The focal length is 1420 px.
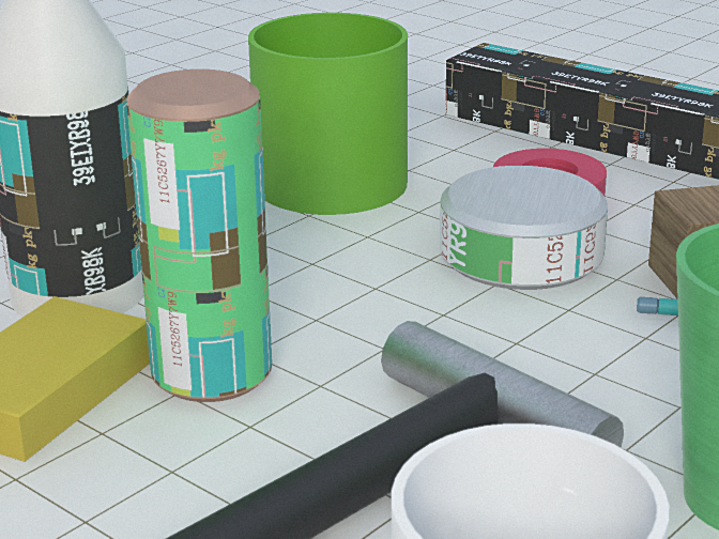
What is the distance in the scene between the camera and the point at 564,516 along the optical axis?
0.394 metres

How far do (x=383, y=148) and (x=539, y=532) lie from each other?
0.407 metres

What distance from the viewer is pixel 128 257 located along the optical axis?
67.7cm

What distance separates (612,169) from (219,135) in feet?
1.151

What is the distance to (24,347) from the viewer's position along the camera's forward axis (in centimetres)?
61.0

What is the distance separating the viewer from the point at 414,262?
73.0cm

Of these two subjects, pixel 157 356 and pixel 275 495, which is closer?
pixel 275 495

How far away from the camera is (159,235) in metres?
0.575

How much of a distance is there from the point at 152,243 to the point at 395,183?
0.801 ft

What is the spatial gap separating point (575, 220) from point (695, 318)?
0.205 meters

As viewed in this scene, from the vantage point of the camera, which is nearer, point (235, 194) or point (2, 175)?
point (235, 194)

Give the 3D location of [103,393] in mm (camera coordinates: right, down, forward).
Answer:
(-109, 53, 610)

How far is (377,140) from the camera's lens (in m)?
0.774

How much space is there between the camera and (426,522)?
0.384m

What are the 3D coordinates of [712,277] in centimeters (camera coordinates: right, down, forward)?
(13.2, 0.3, 52.9)

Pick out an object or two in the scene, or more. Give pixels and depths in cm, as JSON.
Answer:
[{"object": "can", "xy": [522, 227], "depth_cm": 68.5}, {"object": "box", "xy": [35, 378], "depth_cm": 58.6}]

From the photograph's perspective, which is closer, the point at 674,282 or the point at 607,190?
the point at 674,282

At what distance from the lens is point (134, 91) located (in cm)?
56.8
